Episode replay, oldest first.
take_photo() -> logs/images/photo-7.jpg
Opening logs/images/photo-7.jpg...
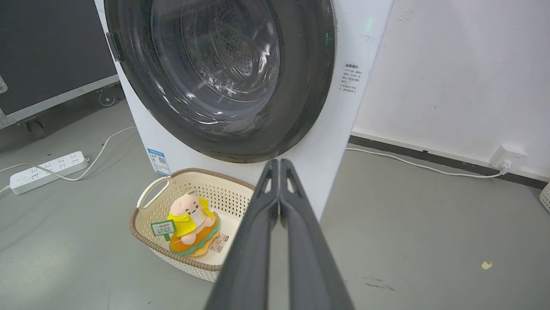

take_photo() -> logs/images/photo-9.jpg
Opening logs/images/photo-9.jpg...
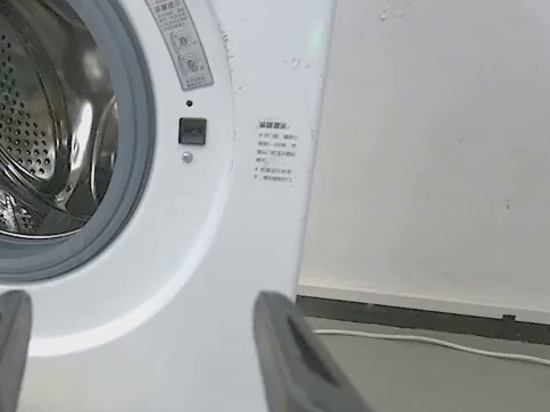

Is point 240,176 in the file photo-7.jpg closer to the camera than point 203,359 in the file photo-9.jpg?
no
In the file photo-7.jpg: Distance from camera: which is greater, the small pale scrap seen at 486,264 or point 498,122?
point 498,122
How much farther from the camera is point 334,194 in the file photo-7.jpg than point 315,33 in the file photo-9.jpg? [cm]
36.5 centimetres
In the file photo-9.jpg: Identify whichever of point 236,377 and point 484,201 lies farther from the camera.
point 484,201
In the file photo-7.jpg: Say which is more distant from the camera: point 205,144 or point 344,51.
point 205,144
